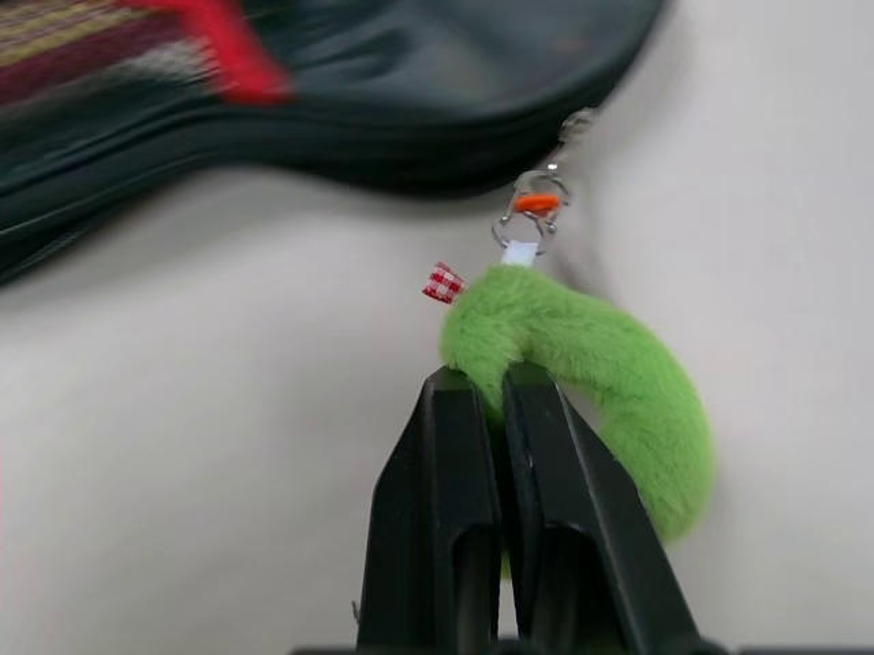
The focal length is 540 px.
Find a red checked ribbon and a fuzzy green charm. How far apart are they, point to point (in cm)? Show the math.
Red checked ribbon: at (444, 285), depth ≈ 13.0 cm
Fuzzy green charm: at (514, 317), depth ≈ 9.4 cm
Offset across the image ≈ 1.4 cm
Depth offset = 13.0 - 9.4 = 3.6 cm
Total distance = √(offset across the image² + depth offset²) = √(1.4² + 3.6²) = 3.9 cm
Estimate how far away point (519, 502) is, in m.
0.066
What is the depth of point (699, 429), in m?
0.099
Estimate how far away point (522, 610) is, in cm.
6.7
